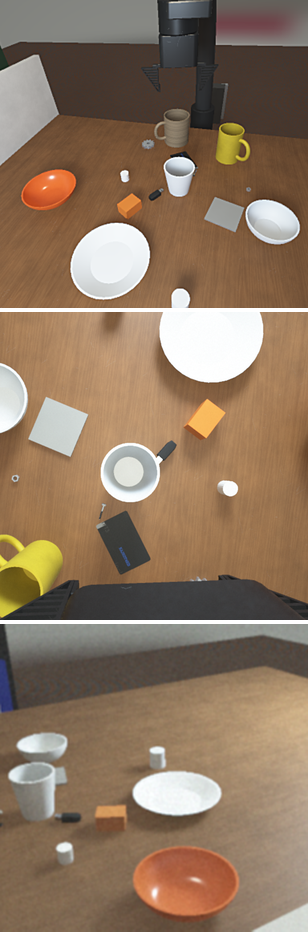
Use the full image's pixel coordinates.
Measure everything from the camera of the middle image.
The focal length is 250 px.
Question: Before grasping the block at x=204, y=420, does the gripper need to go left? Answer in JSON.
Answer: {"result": false}

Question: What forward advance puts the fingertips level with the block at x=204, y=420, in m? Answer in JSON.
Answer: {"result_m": 0.217}

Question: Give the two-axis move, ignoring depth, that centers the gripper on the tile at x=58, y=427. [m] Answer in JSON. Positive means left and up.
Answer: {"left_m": 0.108, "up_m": 0.126}

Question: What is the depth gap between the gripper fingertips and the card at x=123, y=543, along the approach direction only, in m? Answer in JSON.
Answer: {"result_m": 0.243}

